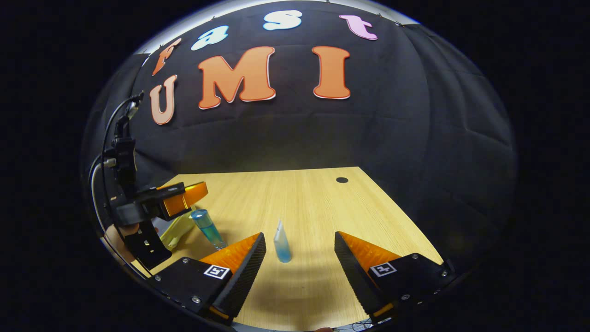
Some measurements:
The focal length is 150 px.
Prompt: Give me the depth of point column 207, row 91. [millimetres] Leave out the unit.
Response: 463

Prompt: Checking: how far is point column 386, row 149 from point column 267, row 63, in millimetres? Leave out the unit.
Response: 715

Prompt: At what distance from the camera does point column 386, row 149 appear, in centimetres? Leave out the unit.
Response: 65.3

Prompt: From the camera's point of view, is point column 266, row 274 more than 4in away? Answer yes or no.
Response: Yes

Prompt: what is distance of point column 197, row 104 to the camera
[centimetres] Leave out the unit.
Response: 49.1

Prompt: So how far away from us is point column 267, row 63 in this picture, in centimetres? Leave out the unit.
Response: 42.6

